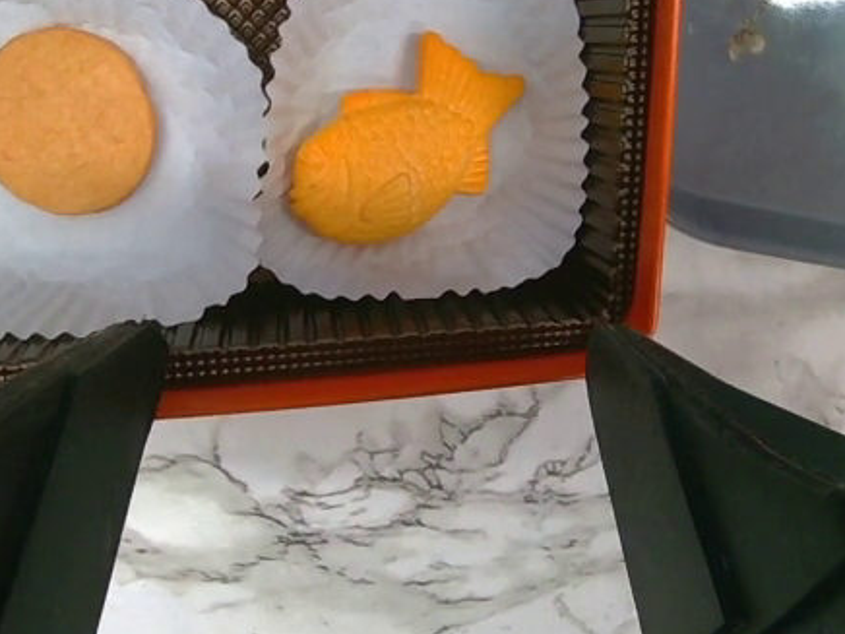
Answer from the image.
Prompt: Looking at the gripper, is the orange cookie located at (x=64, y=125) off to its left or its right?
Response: Confirmed: left.

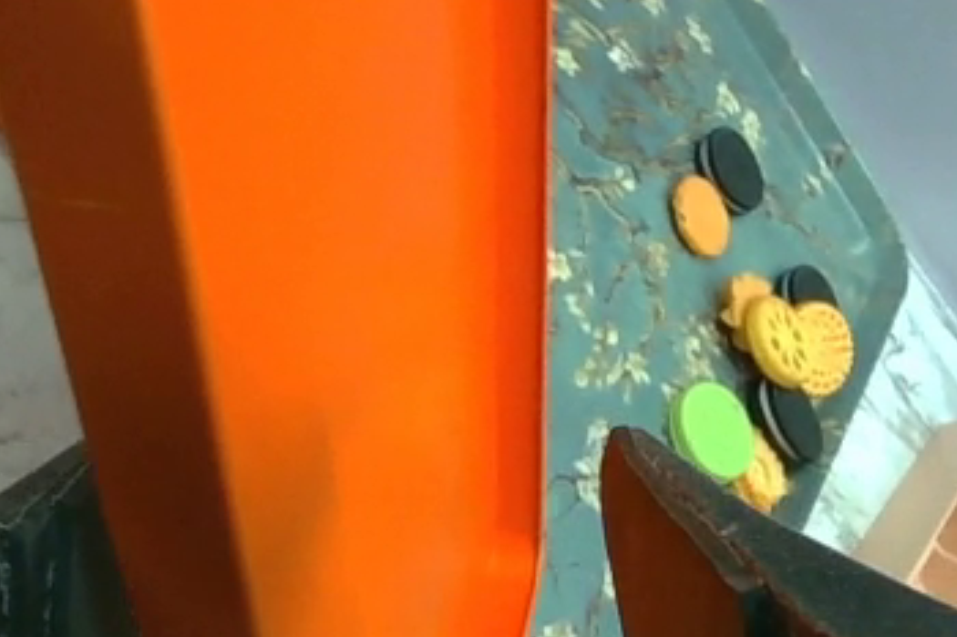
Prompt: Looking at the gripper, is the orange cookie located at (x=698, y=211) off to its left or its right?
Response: Confirmed: right.

